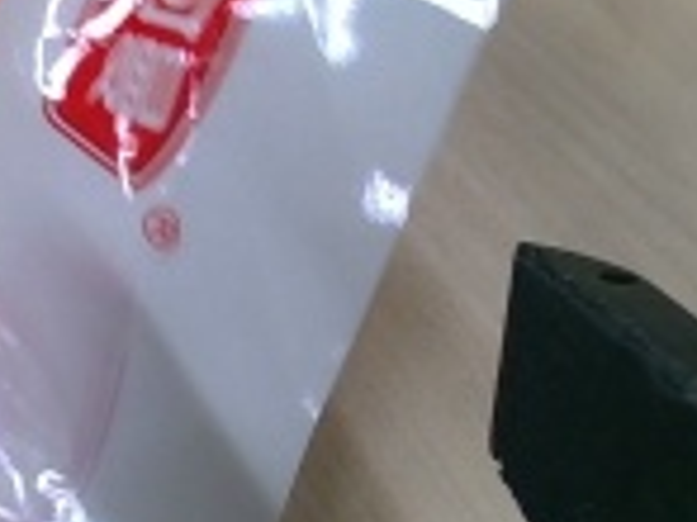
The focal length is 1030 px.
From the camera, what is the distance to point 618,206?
0.160m

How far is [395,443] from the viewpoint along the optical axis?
0.144 metres

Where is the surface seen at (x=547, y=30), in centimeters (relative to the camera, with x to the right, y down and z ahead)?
(3.1, -3.7, 17.4)

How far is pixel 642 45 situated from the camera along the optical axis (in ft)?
0.566

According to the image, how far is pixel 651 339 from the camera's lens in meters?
0.085

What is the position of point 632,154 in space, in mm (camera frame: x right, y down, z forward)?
(41, -16, 164)

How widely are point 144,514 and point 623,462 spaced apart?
0.058 meters

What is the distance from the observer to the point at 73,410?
11.9cm

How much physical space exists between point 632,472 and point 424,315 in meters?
0.069

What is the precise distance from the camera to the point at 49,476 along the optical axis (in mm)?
121

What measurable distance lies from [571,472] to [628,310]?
0.048 feet

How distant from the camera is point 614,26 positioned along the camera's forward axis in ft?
0.571

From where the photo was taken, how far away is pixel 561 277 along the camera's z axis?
0.315 ft

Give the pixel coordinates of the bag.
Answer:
[177, 144]
